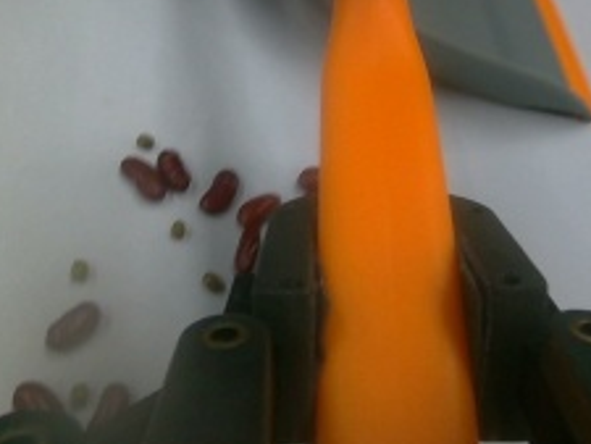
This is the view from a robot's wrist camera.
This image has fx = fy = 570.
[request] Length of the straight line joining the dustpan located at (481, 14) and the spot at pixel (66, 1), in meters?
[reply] Approx. 0.172 m.
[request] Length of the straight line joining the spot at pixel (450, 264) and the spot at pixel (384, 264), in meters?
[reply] Approx. 0.010 m.
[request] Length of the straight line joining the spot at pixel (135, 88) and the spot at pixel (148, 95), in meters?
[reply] Approx. 0.005 m.
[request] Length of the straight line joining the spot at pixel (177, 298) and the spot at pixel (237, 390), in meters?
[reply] Approx. 0.106 m.
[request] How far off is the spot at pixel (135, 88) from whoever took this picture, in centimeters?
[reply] Approx. 19.8 cm.
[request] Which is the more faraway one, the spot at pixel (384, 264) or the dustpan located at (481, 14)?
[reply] The dustpan located at (481, 14).
